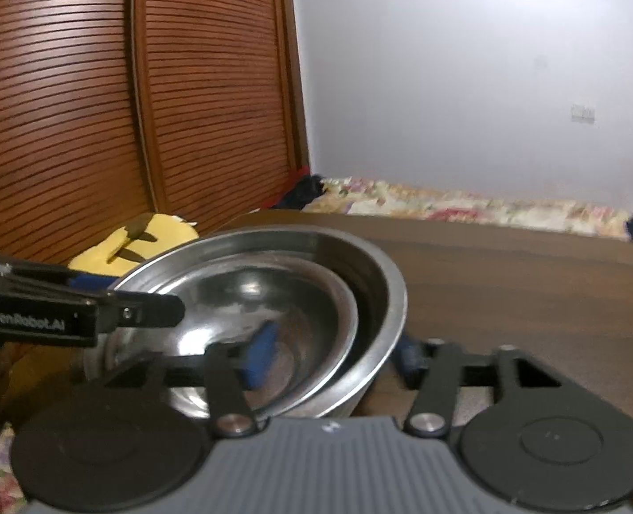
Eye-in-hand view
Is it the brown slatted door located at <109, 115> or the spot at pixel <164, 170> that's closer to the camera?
brown slatted door located at <109, 115>
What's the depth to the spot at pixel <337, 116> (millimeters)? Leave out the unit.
2205
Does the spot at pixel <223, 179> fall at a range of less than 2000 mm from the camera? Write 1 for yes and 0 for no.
1
